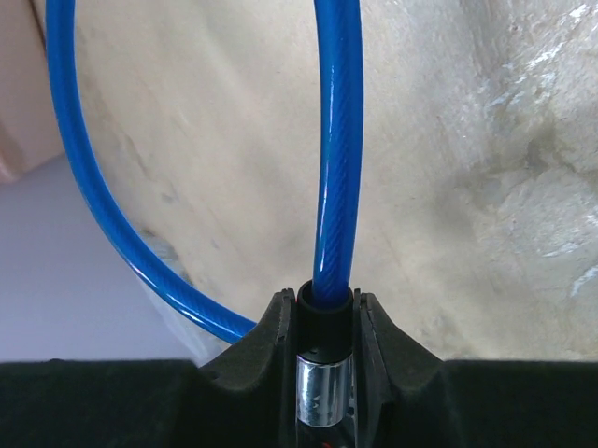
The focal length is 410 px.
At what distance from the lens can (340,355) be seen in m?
0.13

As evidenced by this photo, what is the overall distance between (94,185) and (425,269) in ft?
0.51

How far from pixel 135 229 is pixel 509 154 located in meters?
0.70

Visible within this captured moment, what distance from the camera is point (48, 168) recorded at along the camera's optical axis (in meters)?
0.74

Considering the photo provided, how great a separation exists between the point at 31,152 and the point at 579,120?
29.25 inches

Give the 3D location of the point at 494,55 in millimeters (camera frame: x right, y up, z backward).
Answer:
(59, 51, -118)

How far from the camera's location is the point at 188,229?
0.48 metres

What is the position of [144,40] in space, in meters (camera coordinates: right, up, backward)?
(-0.111, 0.133, -0.305)

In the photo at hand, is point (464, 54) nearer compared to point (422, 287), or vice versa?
point (464, 54)

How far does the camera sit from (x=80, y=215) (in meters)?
0.74

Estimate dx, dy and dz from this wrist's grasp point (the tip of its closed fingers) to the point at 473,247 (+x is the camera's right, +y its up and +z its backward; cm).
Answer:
(6.1, 1.8, -1.5)

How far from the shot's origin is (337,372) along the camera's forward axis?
133mm

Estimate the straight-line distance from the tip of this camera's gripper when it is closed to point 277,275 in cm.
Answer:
19.8

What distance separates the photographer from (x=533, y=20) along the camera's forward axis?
10.5 cm

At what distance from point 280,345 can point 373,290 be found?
0.15 meters

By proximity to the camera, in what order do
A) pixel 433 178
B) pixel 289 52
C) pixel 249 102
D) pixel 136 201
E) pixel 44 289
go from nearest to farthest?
pixel 433 178 → pixel 289 52 → pixel 249 102 → pixel 136 201 → pixel 44 289

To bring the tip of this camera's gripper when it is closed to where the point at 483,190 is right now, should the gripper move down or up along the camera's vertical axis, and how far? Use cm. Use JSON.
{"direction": "up", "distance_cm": 4.0}

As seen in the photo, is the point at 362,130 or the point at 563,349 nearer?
the point at 362,130

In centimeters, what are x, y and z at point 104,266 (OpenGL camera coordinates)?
(-33.7, -7.4, -73.3)

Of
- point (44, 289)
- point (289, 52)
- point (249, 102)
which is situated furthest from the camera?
point (44, 289)

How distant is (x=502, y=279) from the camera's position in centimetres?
15.9

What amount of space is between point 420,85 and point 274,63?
3.40 inches

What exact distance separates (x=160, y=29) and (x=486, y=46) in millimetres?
229

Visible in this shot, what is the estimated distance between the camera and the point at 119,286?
734 millimetres

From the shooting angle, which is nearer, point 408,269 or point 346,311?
point 346,311

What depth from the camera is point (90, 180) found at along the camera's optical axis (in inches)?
7.14

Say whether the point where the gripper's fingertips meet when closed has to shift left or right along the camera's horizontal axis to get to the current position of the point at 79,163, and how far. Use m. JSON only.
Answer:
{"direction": "left", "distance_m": 0.104}
